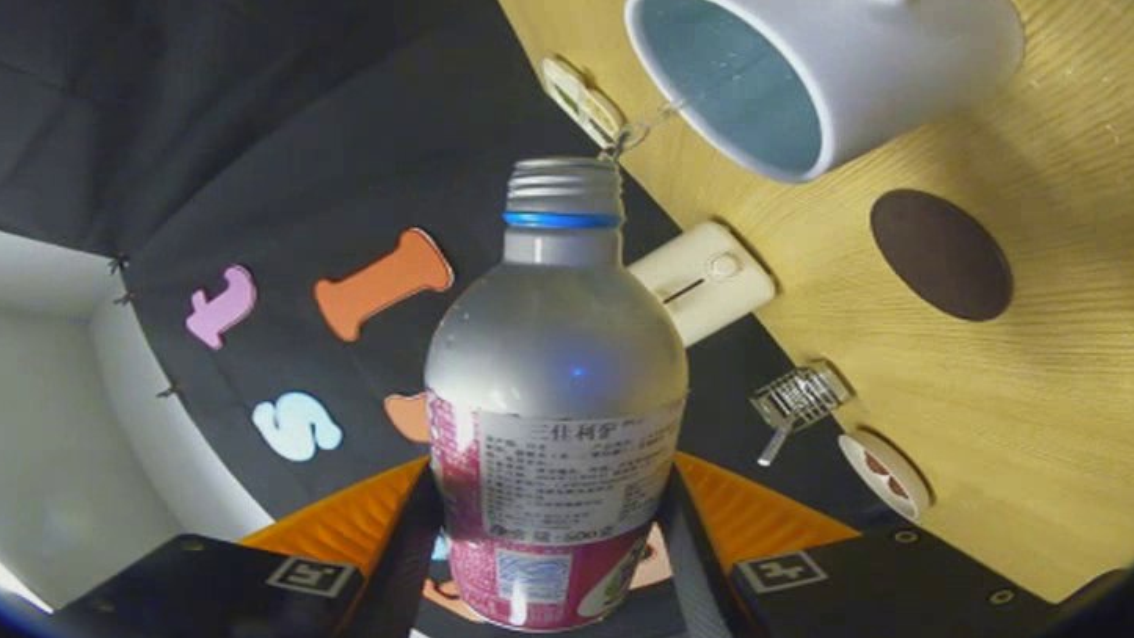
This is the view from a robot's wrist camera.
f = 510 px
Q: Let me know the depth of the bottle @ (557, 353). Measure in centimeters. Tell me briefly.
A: Approximately 10.3 centimetres.
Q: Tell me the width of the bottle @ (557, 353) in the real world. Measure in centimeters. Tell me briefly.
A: 5.9 centimetres
